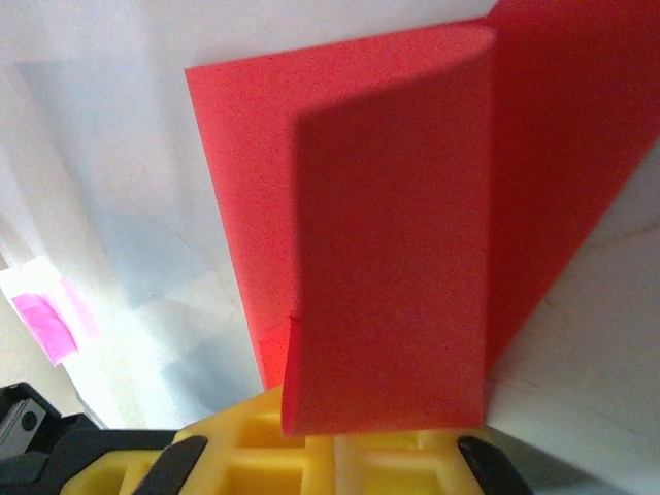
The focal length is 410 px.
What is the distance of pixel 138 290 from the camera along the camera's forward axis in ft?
0.569

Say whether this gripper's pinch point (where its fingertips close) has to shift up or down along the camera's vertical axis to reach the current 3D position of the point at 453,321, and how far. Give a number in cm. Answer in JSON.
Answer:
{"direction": "up", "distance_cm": 2.3}

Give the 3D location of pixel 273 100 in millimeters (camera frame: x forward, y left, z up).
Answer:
(64, 9, 23)

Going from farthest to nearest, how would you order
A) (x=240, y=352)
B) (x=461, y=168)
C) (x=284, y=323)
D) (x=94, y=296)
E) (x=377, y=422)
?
(x=94, y=296) → (x=240, y=352) → (x=284, y=323) → (x=377, y=422) → (x=461, y=168)

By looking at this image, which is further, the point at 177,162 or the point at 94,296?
the point at 94,296

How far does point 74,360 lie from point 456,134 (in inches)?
21.25

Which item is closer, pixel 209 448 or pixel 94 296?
pixel 209 448

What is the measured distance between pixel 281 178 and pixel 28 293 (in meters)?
0.469

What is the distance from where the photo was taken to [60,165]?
0.586ft

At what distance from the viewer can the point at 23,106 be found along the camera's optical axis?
0.181 meters

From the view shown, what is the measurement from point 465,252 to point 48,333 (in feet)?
1.484

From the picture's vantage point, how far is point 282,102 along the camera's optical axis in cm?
6.3

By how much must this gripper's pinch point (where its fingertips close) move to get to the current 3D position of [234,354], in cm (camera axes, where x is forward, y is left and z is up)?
(3.7, 3.1, -0.1)

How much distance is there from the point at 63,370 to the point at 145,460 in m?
0.646

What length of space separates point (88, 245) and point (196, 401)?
3.79 inches

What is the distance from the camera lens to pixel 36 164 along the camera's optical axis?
0.209m

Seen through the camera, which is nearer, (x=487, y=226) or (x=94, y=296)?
(x=487, y=226)

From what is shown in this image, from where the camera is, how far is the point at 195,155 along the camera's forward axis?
9.7 cm

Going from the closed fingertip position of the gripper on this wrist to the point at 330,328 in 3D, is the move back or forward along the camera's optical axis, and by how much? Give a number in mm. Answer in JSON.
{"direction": "back", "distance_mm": 31}

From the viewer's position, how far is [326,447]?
61mm

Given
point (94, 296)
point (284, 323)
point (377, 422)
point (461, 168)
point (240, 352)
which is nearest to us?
point (461, 168)

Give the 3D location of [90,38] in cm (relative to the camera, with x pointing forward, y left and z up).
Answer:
(10.9, 6.5, 5.7)

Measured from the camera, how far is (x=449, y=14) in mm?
46

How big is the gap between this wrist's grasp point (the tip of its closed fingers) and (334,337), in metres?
0.037

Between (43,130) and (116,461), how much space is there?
0.472 ft

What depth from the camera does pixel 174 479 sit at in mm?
54

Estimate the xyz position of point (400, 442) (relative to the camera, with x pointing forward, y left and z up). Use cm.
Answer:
(7.3, -1.3, -3.5)
